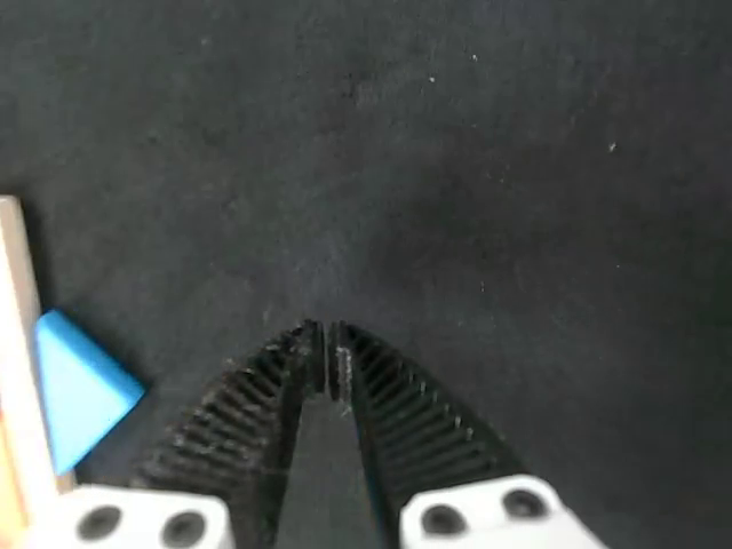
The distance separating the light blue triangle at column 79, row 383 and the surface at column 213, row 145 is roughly 3.0 inches.
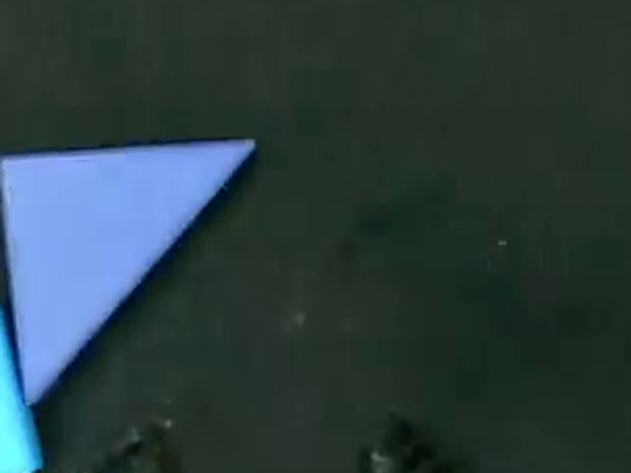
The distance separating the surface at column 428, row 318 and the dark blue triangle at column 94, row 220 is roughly 2.8 inches.
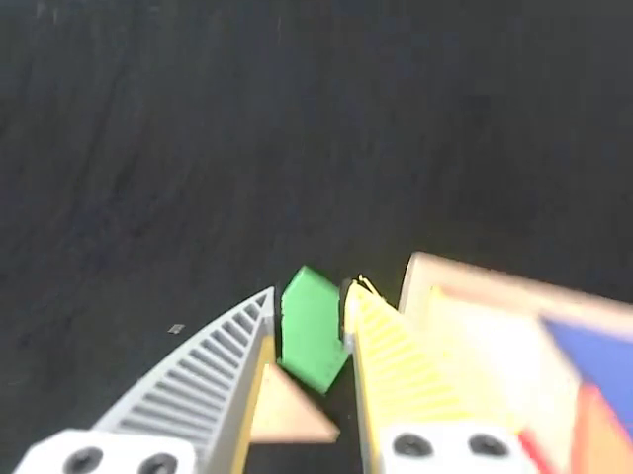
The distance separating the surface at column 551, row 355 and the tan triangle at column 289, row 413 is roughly 4.6 inches.
